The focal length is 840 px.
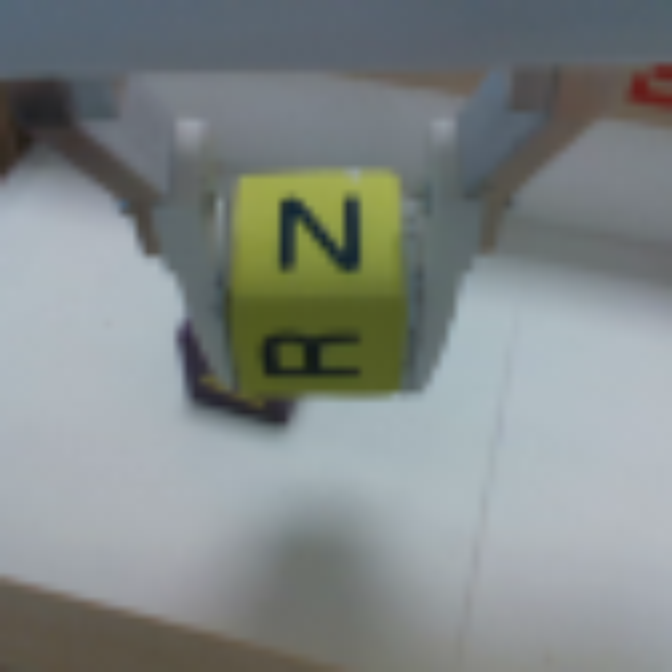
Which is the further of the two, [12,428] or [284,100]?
[284,100]

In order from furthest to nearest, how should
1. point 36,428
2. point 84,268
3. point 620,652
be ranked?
1. point 84,268
2. point 36,428
3. point 620,652

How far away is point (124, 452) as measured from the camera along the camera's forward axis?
0.27 m

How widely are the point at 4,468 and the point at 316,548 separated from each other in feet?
0.33

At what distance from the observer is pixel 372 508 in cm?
26.1

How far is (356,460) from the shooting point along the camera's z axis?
27.1cm

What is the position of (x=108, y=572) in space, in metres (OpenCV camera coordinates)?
(-0.068, 0.068, 0.244)

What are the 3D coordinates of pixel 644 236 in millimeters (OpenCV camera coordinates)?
(120, -41, 339)

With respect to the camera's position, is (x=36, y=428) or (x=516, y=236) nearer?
(x=36, y=428)

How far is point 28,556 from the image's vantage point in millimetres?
246

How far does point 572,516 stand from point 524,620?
0.125 ft

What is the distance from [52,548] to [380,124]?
196 mm

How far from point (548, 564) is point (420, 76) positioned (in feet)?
0.59

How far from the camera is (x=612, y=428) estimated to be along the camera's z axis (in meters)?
0.28

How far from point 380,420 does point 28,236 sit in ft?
0.52

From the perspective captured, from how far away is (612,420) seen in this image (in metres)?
0.28

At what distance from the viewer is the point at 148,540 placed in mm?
251

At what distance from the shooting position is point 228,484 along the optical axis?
0.866 ft

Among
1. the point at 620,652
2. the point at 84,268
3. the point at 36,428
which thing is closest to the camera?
the point at 620,652

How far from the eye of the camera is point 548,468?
0.27 metres

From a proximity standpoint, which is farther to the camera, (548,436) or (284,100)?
(284,100)

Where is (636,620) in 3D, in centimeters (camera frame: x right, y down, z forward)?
(8.3, 8.0, 24.1)

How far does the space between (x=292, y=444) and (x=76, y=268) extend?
11.3 cm
